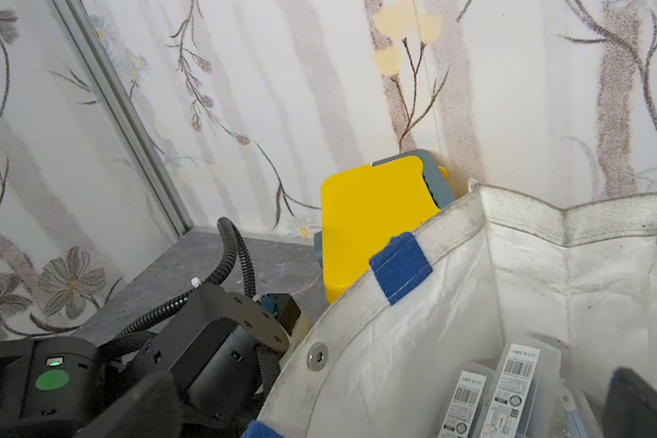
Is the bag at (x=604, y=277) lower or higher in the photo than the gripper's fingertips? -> The bag at (x=604, y=277) is higher in the photo.
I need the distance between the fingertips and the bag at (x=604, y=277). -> It's 10.1 inches.
